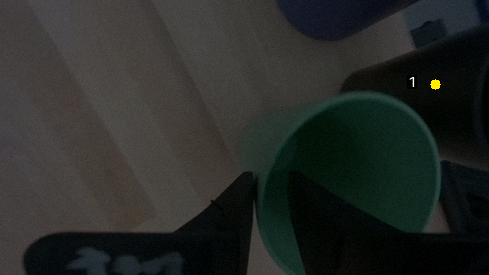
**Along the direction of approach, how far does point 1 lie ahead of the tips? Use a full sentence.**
Only counting the approach direction, point 1 is forward of the fingertip plane by 0.9 inches.

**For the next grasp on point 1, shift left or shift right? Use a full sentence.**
Horizontally, point 1 is offset from the gripper to the right.

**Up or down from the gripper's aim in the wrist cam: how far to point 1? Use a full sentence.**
To bring the jaws onto point 1 vertically in the wrist view, the gripper should travel 1.5 inches up.

